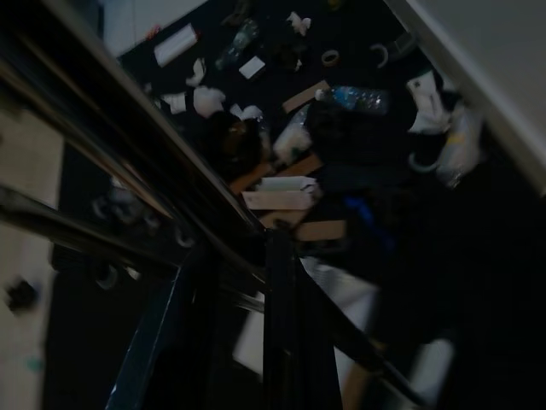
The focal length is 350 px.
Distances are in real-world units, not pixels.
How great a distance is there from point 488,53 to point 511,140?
6.46 inches

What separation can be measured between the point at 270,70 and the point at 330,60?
18.8 centimetres

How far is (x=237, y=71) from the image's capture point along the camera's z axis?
42.91 inches

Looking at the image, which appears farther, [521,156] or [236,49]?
[236,49]

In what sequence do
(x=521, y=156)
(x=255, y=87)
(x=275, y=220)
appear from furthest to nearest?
(x=255, y=87)
(x=275, y=220)
(x=521, y=156)

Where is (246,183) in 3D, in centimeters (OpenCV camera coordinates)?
(-6.5, -4.5, 87.8)

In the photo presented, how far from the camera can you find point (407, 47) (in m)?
0.849

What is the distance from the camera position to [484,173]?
66.4cm

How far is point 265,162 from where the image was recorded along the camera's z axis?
865 mm

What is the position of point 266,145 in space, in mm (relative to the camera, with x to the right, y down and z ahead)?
(-13, -142, 885)

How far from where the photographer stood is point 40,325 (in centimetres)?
99.3

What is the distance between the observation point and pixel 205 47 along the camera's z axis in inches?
48.06

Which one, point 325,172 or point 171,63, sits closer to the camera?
point 325,172

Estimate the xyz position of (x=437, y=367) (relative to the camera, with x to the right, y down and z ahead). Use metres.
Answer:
(0.278, 0.280, 0.575)

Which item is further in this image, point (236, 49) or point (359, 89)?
point (236, 49)

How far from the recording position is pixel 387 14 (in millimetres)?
939

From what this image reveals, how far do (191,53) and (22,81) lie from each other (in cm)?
128.0

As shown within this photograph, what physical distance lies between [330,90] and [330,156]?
0.177 meters

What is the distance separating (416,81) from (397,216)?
0.339 meters

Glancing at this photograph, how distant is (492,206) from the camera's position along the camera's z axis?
25.00 inches

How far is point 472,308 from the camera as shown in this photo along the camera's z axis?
58.9 centimetres

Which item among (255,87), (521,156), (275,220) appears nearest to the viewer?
(521,156)

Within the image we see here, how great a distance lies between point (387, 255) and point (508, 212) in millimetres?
227
